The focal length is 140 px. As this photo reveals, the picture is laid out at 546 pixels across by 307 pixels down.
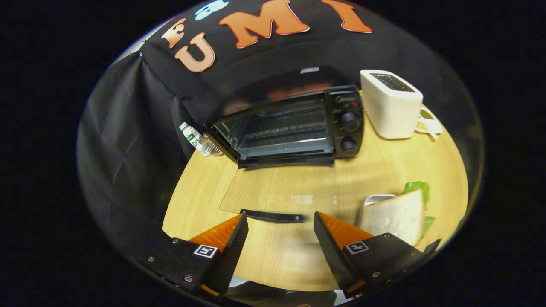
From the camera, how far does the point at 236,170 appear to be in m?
0.420

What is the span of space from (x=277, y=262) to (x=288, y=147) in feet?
1.009

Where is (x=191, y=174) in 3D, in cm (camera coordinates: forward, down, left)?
(52.3, 7.7, 36.9)

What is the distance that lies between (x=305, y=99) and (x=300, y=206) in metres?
0.236

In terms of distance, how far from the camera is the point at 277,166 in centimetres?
37.0

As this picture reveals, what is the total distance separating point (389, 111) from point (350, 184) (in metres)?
0.216

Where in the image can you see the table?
(281, 256)

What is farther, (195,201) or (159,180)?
(159,180)

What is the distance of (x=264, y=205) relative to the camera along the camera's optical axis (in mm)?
309

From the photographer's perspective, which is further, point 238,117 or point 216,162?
point 216,162

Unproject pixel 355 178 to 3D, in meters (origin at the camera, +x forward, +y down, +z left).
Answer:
(0.268, 0.048, -0.172)

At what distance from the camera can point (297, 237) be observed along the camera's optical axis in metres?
0.234

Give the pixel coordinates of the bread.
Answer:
[394,215]

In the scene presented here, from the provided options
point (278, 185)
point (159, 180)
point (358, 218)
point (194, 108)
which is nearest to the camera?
point (358, 218)

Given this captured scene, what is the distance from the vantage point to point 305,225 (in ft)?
0.804

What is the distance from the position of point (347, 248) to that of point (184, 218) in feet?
1.725

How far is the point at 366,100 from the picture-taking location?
316mm

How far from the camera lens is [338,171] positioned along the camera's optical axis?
0.971 ft

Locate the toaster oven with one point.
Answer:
[294,123]

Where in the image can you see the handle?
[273,216]

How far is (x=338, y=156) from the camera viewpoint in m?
0.287
